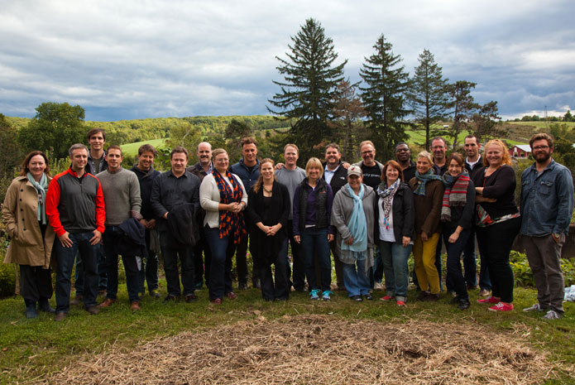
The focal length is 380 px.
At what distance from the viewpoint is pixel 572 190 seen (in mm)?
4418

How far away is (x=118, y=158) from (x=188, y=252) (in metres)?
1.65

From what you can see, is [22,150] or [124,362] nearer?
[124,362]

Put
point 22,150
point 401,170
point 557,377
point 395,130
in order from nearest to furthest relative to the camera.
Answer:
point 557,377 < point 401,170 < point 395,130 < point 22,150

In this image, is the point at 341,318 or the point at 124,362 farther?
the point at 341,318

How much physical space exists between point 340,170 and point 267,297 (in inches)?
89.8

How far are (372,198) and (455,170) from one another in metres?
1.22

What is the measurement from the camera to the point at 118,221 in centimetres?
530

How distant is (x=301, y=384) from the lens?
337cm

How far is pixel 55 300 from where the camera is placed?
5.44m

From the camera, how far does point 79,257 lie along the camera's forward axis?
19.3 feet

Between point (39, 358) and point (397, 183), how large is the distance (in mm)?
4765

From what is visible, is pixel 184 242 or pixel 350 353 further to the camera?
pixel 184 242

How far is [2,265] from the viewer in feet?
21.3

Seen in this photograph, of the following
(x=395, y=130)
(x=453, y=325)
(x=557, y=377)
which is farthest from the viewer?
(x=395, y=130)

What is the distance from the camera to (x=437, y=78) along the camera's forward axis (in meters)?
41.2

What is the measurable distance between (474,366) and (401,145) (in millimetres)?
3335

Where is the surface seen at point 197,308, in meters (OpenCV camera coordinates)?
(-1.27, 1.63, 5.41)

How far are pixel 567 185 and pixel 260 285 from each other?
15.1 feet

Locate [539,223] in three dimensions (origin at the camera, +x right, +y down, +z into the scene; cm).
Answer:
(313, 38, 478)

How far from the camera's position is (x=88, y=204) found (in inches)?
197

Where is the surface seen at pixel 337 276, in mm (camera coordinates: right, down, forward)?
(840, 1391, 6387)

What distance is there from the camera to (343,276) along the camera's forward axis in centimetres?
595
